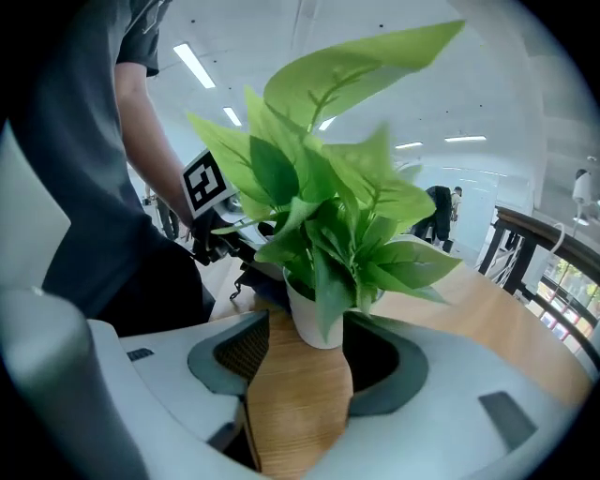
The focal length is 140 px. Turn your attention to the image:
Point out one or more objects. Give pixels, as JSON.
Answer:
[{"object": "pot", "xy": [307, 322]}]

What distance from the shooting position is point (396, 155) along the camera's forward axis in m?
4.263
